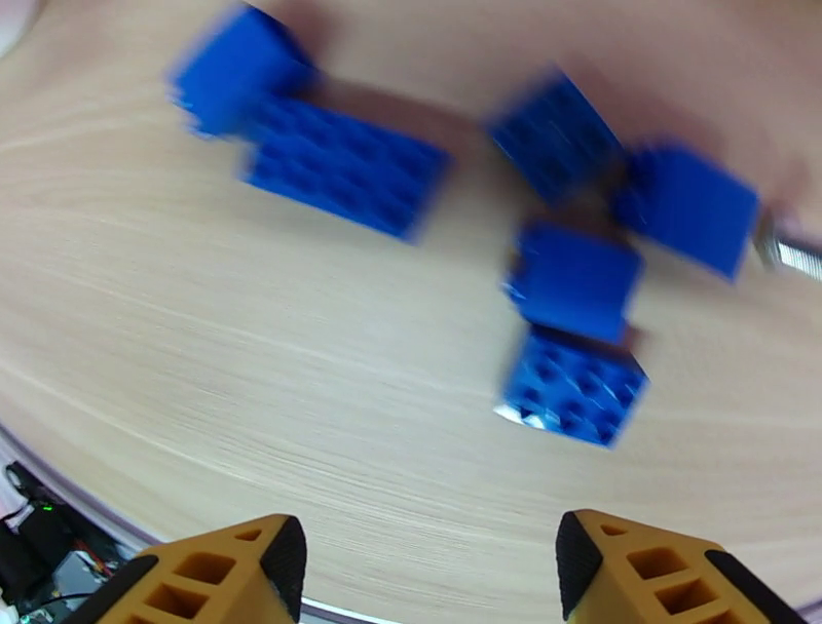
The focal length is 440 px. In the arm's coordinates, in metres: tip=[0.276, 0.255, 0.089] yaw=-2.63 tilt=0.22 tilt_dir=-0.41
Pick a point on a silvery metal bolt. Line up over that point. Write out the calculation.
Silvery metal bolt: pixel (783, 245)
Going straight down, the gripper lands at: (458, 386)
Gap right in the image ≈ 0.126 m
Gap up in the image ≈ 0.066 m
Image right, in the arm's axes = (cos(yaw), sin(yaw)) = (cos(-2.63), sin(-2.63)) = (-0.872, -0.490)
Image up, in the arm's axes = (-sin(yaw), cos(yaw)) = (0.490, -0.872)
Move = gap right * image right + gap up * image up = 0.126 * (-0.872, -0.490) + 0.066 * (0.490, -0.872) = (-0.078, -0.119) m
Goal = tip + move = (0.276, 0.255) + (-0.078, -0.119) = (0.198, 0.136) m
Distance to move = sqrt((-0.078)^2 + (-0.119)^2) = 0.142 m
Lined up already (within 0.02 m)? 0.142 >= 0.02, so no
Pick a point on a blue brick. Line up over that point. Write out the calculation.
Blue brick: pixel (349, 167)
Going straight down, the gripper lands at: (458, 386)
Gap right in the image ≈ -0.032 m
Gap up in the image ≈ 0.081 m
Image right, in the arm's axes = (cos(yaw), sin(yaw)) = (cos(-2.63), sin(-2.63)) = (-0.872, -0.490)
Image up, in the arm's axes = (-sin(yaw), cos(yaw)) = (0.490, -0.872)
Move = gap right * image right + gap up * image up = -0.032 * (-0.872, -0.490) + 0.081 * (0.490, -0.872) = (0.068, -0.055) m
Goal = tip + move = (0.276, 0.255) + (0.068, -0.055) = (0.344, 0.200) m
Distance to move = sqrt(0.068^2 + (-0.055)^2) = 0.087 m
Lined up already (within 0.02 m)? 0.087 >= 0.02, so no
